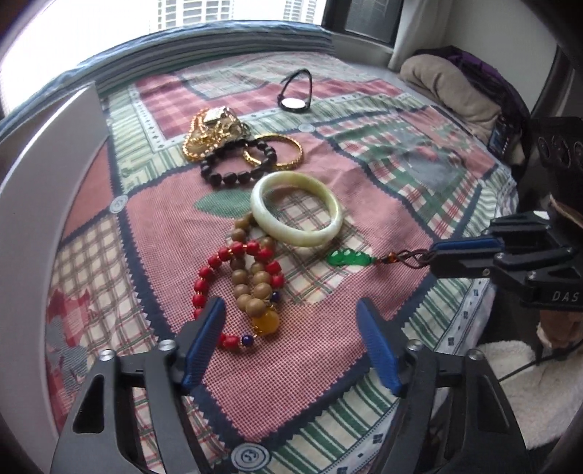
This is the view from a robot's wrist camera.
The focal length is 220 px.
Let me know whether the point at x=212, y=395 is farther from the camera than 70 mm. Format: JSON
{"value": true}
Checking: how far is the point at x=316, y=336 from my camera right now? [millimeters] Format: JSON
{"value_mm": 134}
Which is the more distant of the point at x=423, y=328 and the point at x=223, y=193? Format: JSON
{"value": "point at x=223, y=193"}
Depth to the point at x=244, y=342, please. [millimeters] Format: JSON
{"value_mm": 125}
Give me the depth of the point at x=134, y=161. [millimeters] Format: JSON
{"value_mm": 208}
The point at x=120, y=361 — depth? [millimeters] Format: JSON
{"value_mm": 60}
